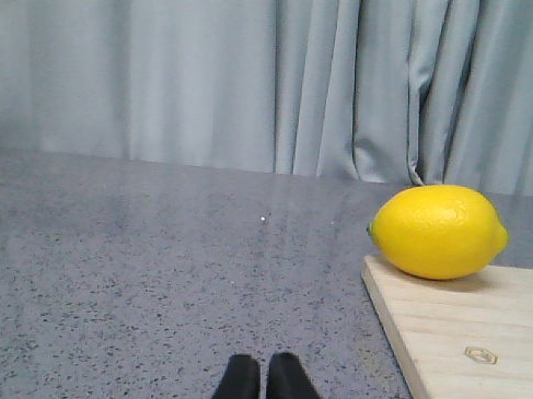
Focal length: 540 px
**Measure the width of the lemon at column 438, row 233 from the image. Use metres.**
From the image, the width of the lemon at column 438, row 233 is estimated at 0.079 m.

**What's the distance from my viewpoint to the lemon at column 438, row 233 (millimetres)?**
In camera coordinates, the lemon at column 438, row 233 has a depth of 356 mm.

